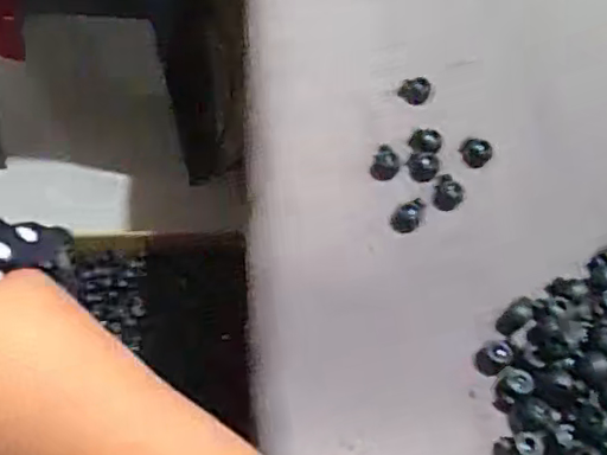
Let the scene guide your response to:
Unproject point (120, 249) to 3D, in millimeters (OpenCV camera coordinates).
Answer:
(-200, 24, 804)

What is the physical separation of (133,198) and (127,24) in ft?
1.014

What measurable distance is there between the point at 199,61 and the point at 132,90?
0.346 feet

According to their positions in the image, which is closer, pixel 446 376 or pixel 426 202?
pixel 446 376

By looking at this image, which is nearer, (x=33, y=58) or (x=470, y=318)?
(x=470, y=318)

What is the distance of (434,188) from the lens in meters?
0.415

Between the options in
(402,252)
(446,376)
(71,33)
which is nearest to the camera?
(446,376)

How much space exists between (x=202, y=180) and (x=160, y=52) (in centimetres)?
22.9

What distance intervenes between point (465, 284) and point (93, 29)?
0.670m

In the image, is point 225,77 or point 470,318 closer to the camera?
point 470,318

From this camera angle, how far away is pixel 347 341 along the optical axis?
1.196 feet

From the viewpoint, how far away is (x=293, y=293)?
377 millimetres

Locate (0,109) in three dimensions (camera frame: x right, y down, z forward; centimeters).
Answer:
(-40.3, -15.7, 98.7)

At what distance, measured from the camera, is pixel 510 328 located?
1.198 ft

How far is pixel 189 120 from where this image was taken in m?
1.024

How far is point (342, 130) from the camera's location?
0.440 meters

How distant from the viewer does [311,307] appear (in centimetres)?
37.3

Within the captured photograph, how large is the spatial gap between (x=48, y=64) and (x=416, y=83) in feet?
2.078

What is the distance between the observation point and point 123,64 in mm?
942

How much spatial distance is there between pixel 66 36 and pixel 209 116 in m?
0.213

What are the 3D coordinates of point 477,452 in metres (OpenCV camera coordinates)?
(0.081, 0.105, 0.338)

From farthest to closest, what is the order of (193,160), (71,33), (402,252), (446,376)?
(193,160) > (71,33) > (402,252) > (446,376)

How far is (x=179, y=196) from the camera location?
1.118 meters
